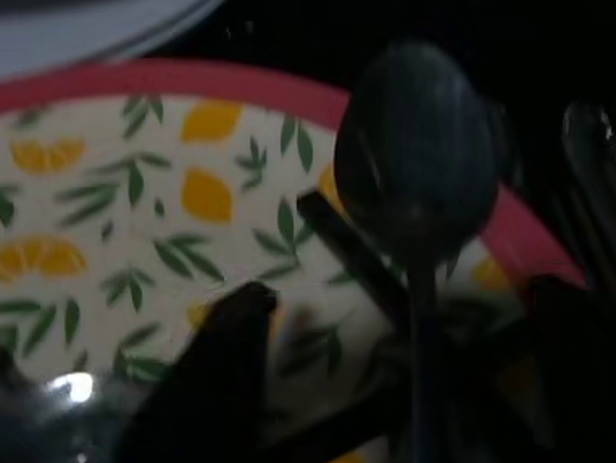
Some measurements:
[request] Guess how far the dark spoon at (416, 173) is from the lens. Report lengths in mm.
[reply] 130 mm
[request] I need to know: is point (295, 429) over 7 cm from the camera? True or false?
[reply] true
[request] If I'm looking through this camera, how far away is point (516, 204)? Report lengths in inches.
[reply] 6.5 in
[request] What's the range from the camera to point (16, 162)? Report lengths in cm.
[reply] 17.8 cm
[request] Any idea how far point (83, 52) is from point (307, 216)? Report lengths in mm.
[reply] 90 mm
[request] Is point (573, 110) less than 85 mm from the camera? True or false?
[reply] false
